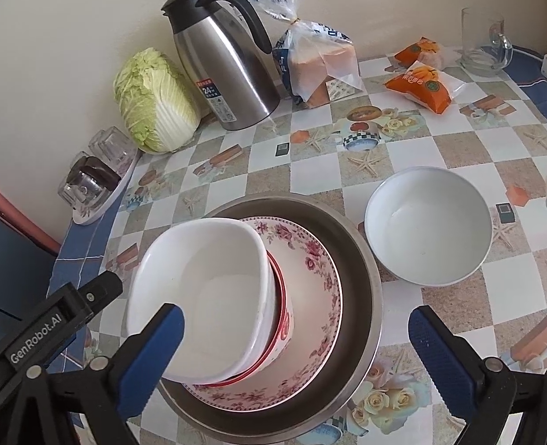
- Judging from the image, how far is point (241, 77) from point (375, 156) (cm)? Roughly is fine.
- 25 centimetres
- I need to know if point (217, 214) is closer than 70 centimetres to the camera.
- yes
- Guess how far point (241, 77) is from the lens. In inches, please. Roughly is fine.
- 16 inches
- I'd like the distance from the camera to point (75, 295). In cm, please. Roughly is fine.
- 10 centimetres
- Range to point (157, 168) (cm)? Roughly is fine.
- 52 centimetres
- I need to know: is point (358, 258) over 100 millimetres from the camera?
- yes
